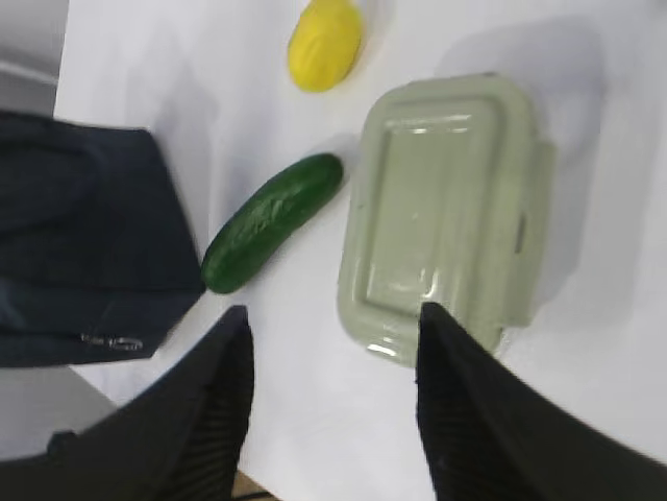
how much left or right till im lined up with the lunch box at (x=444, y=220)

right 5.5 cm

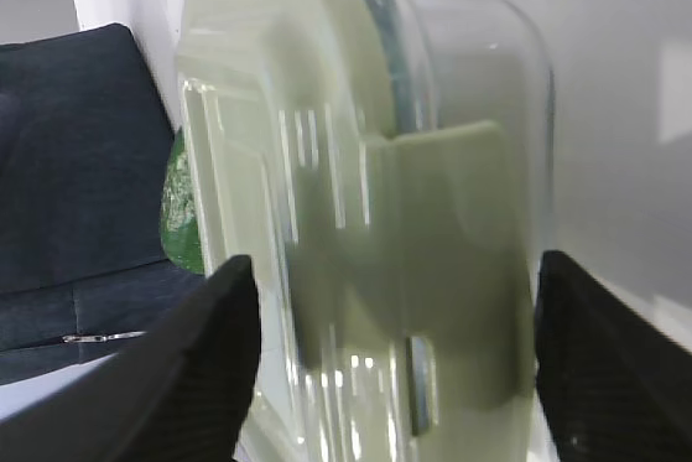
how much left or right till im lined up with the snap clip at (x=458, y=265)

right 1.0 cm

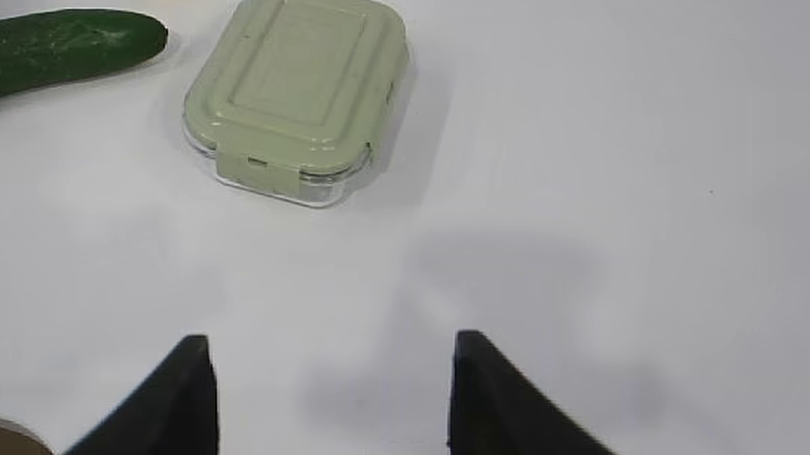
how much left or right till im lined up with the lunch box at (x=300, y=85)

left 1.1 cm

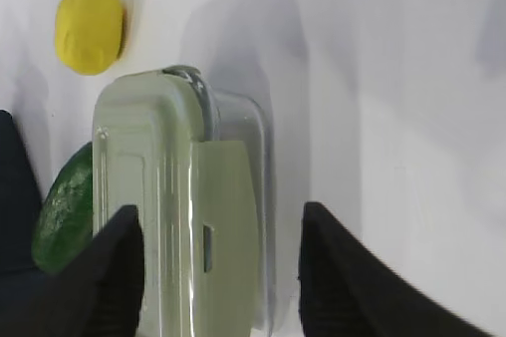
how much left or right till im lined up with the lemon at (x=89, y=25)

left 8.2 cm

